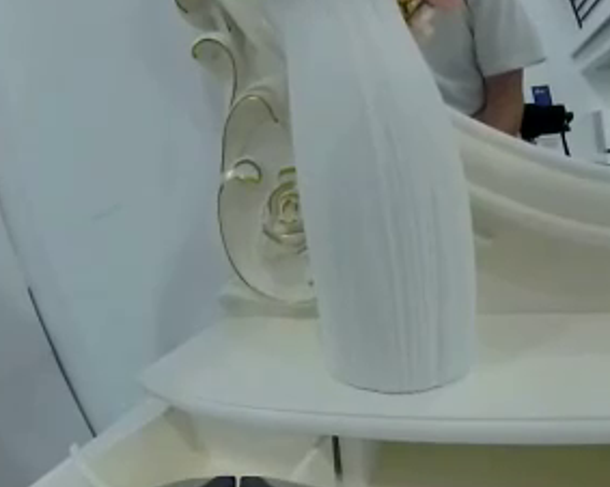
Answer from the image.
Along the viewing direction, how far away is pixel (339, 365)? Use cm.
It's roughly 17.7cm from the lens.

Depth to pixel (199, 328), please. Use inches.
Roughly 16.0in from the viewpoint.

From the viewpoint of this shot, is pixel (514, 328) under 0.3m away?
Yep

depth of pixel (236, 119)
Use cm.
Somewhere near 27.5cm.

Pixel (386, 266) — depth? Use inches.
Around 6.0in.

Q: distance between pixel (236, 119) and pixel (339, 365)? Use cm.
Approximately 21.5cm.

